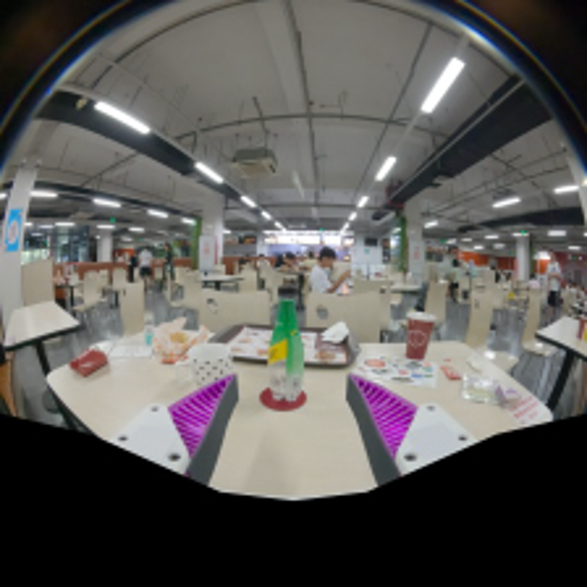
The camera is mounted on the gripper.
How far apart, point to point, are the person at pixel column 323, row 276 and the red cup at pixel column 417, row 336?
Looks like 2.25 m.
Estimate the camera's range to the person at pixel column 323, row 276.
It's about 2.78 m away.
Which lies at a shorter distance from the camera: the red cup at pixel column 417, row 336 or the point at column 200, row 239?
The red cup at pixel column 417, row 336 is closer to the camera.
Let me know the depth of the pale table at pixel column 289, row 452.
Looks like 0.27 m.
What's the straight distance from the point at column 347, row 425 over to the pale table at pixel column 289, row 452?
0.11 m or so.
